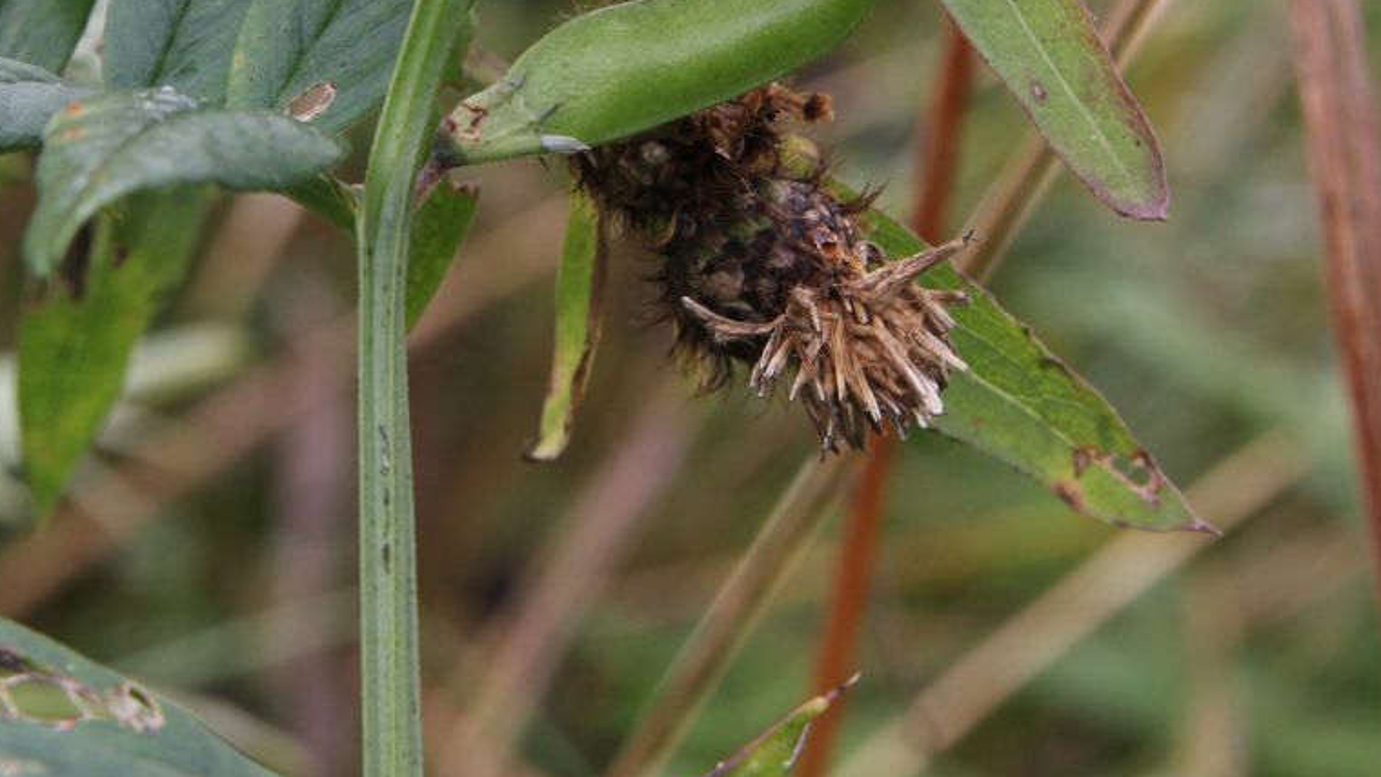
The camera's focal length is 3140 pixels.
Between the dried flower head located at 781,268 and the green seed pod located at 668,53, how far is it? approx 2.3 cm
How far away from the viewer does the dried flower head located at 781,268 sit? Roughly 22.6 cm.
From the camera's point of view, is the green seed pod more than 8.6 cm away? Yes.
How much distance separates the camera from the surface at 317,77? Roughly 22.2 cm from the viewpoint.
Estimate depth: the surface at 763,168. It's roughly 23.3 cm from the lens.
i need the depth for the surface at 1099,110 Its depth is about 21.2 cm.
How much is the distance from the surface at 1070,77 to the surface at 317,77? My estimate is 5.3 cm.
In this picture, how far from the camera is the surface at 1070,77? I'd estimate 21.2 cm.
